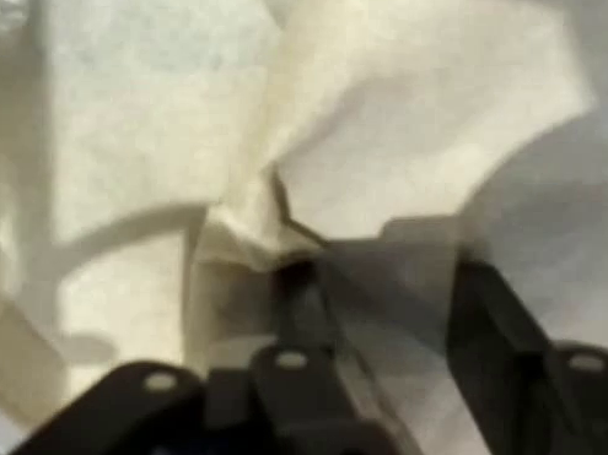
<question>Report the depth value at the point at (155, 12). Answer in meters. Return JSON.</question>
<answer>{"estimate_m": 0.157}</answer>
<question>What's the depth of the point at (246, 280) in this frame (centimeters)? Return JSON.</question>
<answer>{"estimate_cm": 16.8}</answer>
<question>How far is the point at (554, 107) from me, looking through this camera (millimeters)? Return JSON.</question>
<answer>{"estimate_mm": 163}</answer>
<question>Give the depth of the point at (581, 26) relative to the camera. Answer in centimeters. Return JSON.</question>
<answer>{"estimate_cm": 15.9}</answer>
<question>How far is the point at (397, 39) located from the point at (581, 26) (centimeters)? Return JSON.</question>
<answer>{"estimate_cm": 3.2}</answer>
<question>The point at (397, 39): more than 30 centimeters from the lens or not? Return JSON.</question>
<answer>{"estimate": false}</answer>
